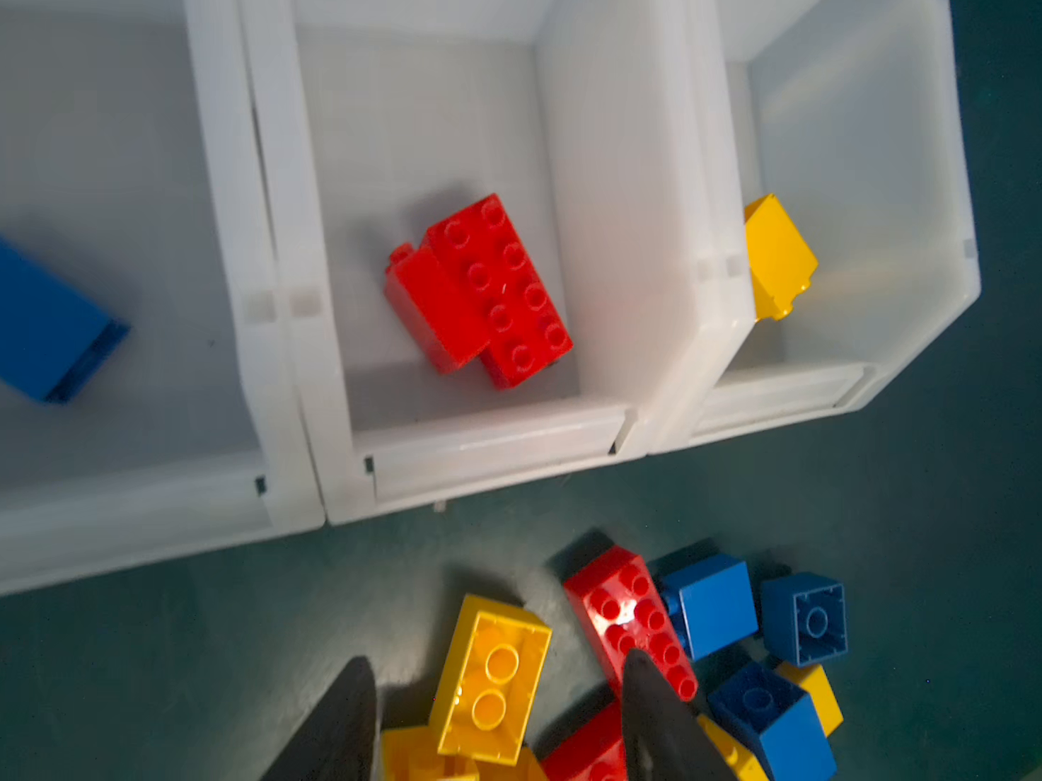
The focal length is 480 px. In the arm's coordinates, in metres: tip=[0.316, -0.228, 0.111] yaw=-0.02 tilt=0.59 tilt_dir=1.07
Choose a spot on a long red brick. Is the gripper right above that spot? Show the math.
Long red brick: at (629, 622)
Where the gripper would land: (418, 532)
Gap right in the image: about 0.086 m
Gap up in the image: about -0.038 m
Image right, in the arm's axes = (cos(yaw), sin(yaw)) = (cos(-0.02), sin(-0.02)) = (1.000, -0.020)
Image up, in the arm's axes = (-sin(yaw), cos(yaw)) = (0.020, 1.000)
Move = gap right * image right + gap up * image up = 0.086 * (1.000, -0.020) + (-0.038) * (0.020, 1.000) = (0.085, -0.040) m
Goal = tip + move = (0.316, -0.228) + (0.085, -0.040) = (0.401, -0.268) m
Distance to move = sqrt(0.085^2 + (-0.040)^2) = 0.094 m
Lined up (within 0.02 m)? 0.094 >= 0.02, so no
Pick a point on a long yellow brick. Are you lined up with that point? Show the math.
Long yellow brick: at (490, 678)
Where the gripper would land: (418, 532)
Gap right in the image: about 0.024 m
Gap up in the image: about -0.048 m
Image right, in the arm's axes = (cos(yaw), sin(yaw)) = (cos(-0.02), sin(-0.02)) = (1.000, -0.020)
Image up, in the arm's axes = (-sin(yaw), cos(yaw)) = (0.020, 1.000)
Move = gap right * image right + gap up * image up = 0.024 * (1.000, -0.020) + (-0.048) * (0.020, 1.000) = (0.023, -0.048) m
Goal = tip + move = (0.316, -0.228) + (0.023, -0.048) = (0.339, -0.276) m
Distance to move = sqrt(0.023^2 + (-0.048)^2) = 0.053 m
Lined up (within 0.02 m)? 0.053 >= 0.02, so no
